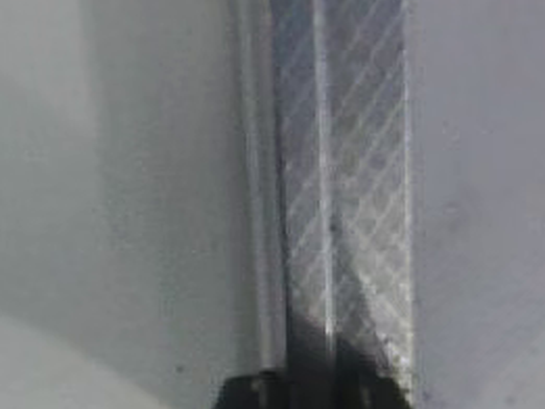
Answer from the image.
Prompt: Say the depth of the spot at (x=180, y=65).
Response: 0.102 m

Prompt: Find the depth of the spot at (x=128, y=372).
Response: 0.117 m

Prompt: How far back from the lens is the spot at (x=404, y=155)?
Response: 0.105 m

